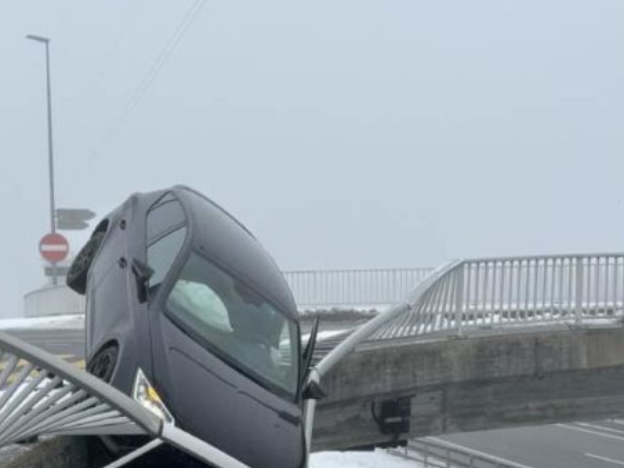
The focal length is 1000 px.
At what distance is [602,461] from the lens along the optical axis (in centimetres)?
3420

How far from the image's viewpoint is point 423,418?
15.2 m

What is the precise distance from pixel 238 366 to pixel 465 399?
786 centimetres

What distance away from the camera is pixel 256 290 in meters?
9.39

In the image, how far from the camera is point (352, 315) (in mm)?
24112

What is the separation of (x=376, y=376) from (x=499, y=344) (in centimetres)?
217

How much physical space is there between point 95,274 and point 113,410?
12.3 ft

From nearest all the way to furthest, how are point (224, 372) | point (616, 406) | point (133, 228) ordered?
point (224, 372) → point (133, 228) → point (616, 406)

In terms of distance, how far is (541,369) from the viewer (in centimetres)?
1500

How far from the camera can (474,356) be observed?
47.8ft

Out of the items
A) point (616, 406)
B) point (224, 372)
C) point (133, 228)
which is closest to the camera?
point (224, 372)

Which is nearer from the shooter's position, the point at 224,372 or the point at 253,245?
the point at 224,372

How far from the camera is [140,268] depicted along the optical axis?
341 inches

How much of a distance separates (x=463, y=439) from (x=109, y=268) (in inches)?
1323

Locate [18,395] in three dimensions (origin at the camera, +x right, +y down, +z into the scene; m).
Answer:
(-1.77, 0.97, 5.84)

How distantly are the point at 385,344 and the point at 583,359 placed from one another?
323cm

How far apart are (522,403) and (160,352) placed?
9.25 metres

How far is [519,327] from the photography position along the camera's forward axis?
1558cm

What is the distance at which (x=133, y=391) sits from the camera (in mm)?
7806

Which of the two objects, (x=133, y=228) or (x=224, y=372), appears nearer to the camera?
(x=224, y=372)

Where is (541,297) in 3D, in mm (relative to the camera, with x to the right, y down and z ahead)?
(3511, 1000, 15575)

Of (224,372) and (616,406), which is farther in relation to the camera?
(616,406)

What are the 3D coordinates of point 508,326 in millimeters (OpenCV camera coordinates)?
(3037, 1455, 15646)
